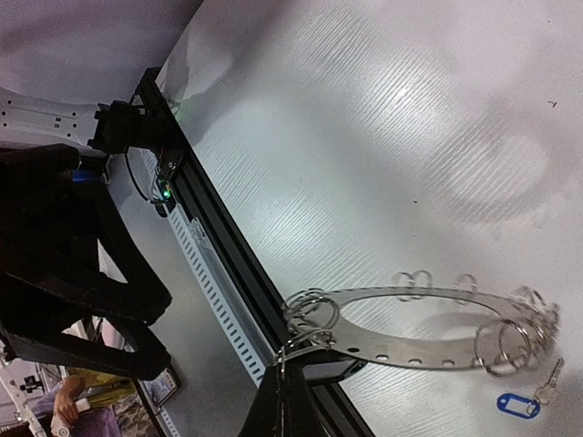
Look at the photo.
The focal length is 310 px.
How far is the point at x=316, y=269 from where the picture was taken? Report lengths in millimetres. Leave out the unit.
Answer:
355
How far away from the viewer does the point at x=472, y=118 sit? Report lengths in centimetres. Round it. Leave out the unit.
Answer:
25
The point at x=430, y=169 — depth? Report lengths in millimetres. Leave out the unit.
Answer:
278
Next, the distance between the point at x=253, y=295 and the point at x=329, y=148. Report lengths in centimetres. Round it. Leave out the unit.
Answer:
22
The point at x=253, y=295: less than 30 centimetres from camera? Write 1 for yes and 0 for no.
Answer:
0
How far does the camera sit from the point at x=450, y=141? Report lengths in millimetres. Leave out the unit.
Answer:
265
